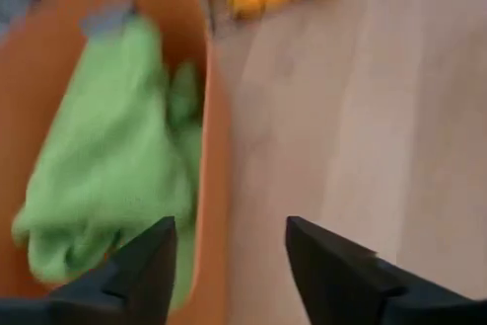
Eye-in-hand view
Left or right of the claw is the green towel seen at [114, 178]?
For the green towel, it's left.
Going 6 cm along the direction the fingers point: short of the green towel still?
Yes
